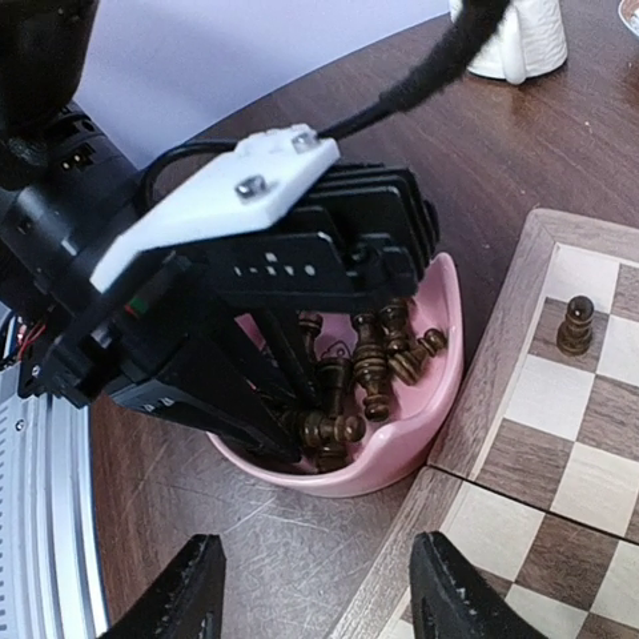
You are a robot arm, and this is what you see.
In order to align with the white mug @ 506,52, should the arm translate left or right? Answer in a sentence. Aligning the TCP with the white mug @ 506,52 requires a shift to the right.
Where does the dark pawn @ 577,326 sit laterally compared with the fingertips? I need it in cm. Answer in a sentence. Laterally, the dark pawn @ 577,326 lies away from the gripper tips by 9.9 cm right.
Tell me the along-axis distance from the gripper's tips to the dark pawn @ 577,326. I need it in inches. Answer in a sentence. Looking down the gripper's axis, the fingertips are behind the dark pawn @ 577,326 by 2.9 in.
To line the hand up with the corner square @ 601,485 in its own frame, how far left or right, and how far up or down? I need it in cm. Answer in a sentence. The alignment correction needed for the corner square @ 601,485 in the tool frame is 10.3 cm right and 2.2 cm down.
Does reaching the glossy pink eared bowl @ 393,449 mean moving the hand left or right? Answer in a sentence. To line up with the glossy pink eared bowl @ 393,449, the gripper must shift right.
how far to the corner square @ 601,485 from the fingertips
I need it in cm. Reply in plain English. Straight-line range from the fingertips to the corner square @ 601,485: 11.1 cm.
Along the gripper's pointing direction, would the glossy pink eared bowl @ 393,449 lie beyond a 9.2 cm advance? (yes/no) no
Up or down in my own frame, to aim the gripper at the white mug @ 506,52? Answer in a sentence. To aim directly at the white mug @ 506,52, the end effector must shift, in its own frame, up.
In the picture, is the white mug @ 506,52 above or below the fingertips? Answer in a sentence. The white mug @ 506,52 appears above the fingertips in the picture.
